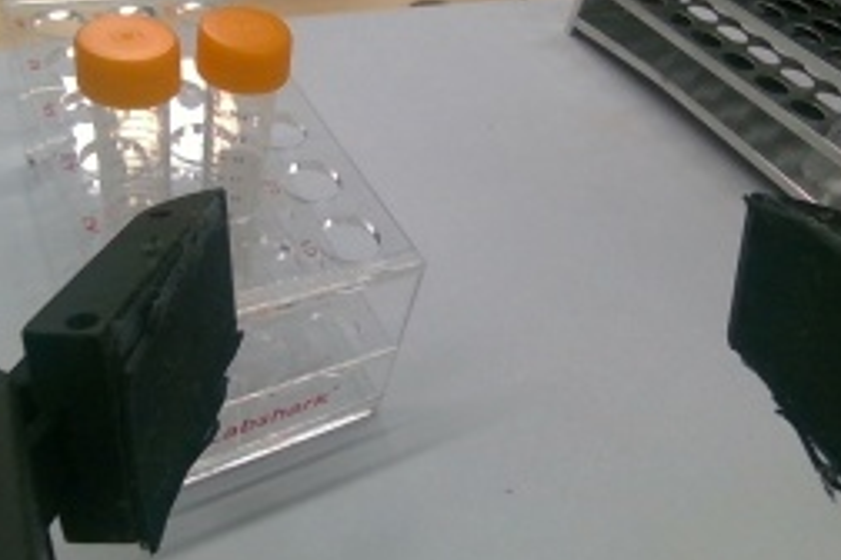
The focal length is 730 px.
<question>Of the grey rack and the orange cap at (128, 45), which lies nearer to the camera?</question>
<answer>orange cap</answer>
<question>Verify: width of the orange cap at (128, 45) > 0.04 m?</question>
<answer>no</answer>
